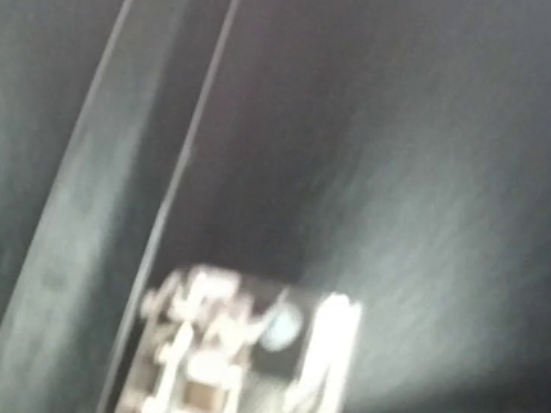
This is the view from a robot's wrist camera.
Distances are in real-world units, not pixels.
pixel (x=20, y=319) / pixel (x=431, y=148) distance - 3 inches
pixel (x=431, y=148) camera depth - 6 inches
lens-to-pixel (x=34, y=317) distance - 5 inches
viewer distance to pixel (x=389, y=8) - 6 inches
